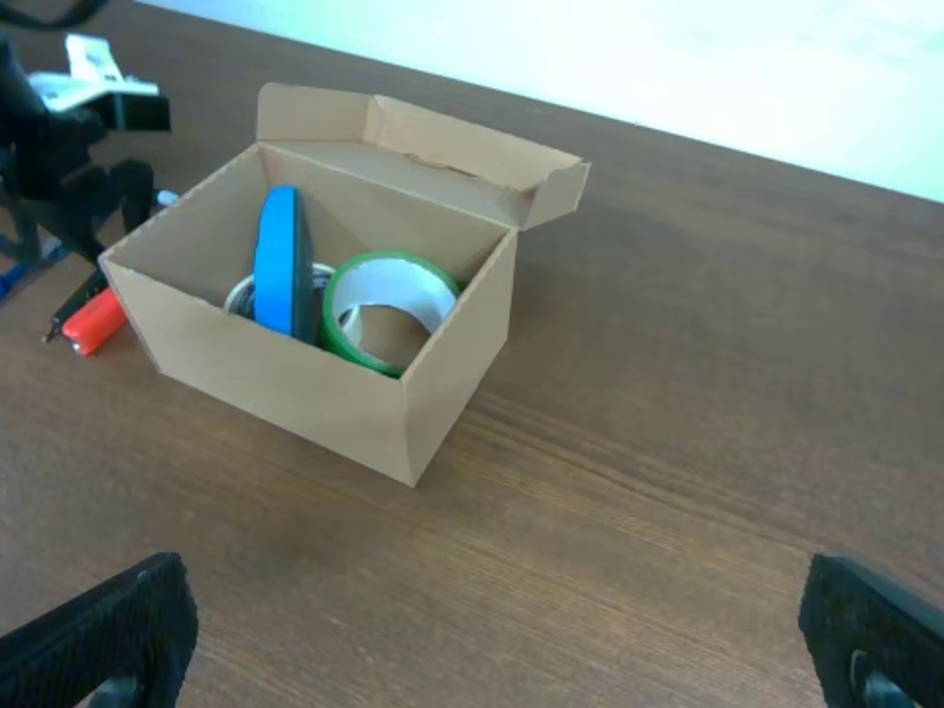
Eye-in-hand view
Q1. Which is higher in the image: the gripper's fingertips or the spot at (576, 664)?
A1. the gripper's fingertips

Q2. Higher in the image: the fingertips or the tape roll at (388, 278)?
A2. the tape roll at (388, 278)

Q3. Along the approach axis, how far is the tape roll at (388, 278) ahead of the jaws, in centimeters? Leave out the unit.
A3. 32.2

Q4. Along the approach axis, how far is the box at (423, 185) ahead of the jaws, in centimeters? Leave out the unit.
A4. 36.5

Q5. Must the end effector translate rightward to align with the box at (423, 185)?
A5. nope

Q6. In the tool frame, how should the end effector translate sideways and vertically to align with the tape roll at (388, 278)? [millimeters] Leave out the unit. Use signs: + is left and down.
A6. +77, +57

